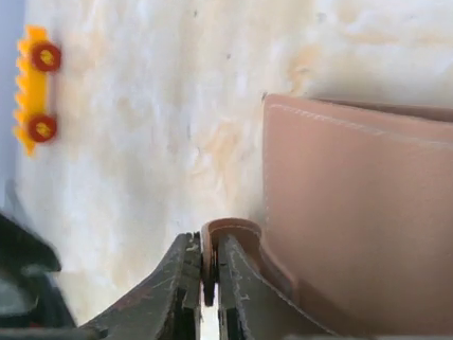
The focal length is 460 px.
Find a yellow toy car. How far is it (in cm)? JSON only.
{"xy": [39, 60], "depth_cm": 41.5}
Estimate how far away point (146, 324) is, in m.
0.077
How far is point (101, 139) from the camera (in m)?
0.312
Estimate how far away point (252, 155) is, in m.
0.160
